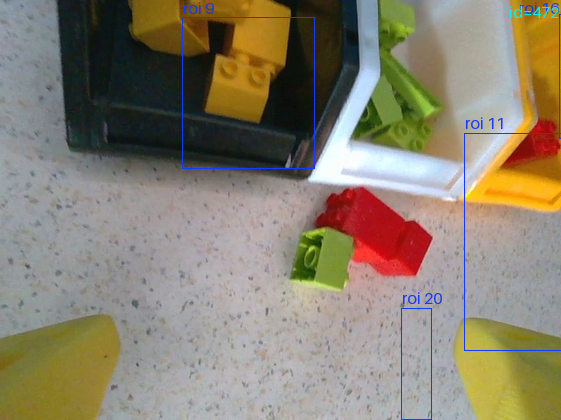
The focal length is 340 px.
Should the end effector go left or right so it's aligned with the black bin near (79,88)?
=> Left.
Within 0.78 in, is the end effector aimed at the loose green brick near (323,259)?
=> No.
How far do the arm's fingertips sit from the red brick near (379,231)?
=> 5.1 in.
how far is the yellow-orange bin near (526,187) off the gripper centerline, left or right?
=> Right 7.3 in.
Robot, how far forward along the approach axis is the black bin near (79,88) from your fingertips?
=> 2.8 in.
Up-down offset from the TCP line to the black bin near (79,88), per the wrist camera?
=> Up 2.2 in.
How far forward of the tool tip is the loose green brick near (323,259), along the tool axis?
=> 3.4 in.
